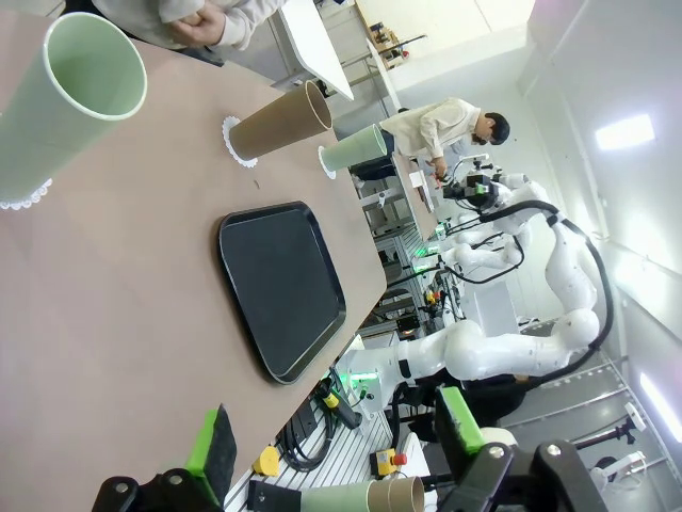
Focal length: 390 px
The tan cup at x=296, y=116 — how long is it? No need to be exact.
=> Looks like 17 centimetres.
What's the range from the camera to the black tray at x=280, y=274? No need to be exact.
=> Roughly 64 centimetres.
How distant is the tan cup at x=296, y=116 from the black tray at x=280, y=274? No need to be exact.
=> My estimate is 26 centimetres.
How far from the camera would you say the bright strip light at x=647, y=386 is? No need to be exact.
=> About 282 centimetres.
